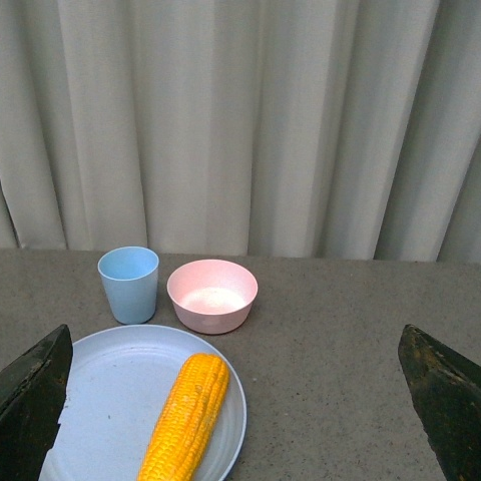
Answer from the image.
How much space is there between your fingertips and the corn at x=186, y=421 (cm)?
about 28.2 centimetres
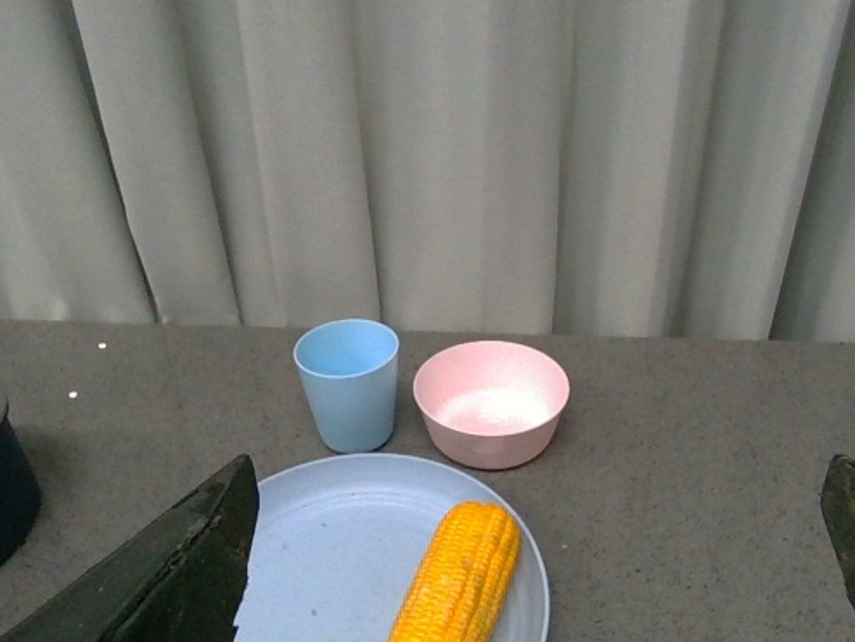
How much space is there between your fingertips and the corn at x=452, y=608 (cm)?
about 28.9 centimetres
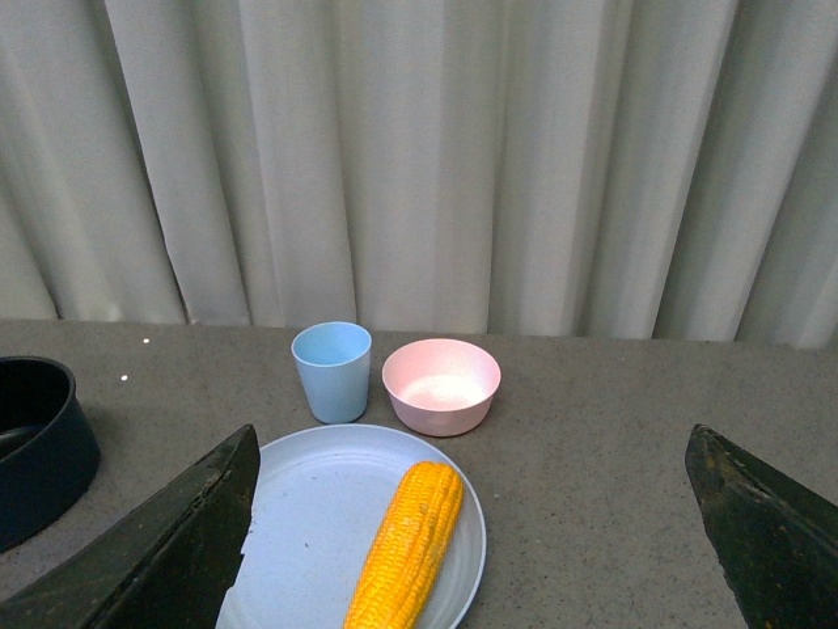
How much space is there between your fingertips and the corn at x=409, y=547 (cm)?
about 28.3 centimetres
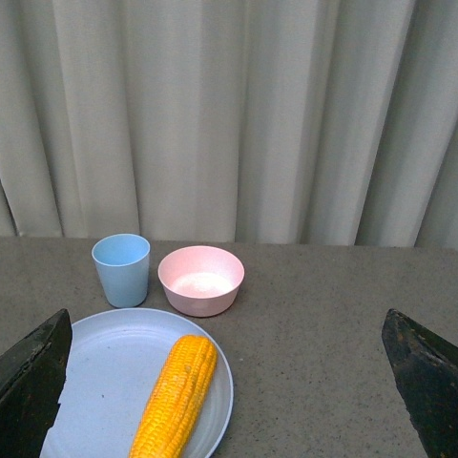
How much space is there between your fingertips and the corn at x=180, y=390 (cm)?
about 28.9 centimetres
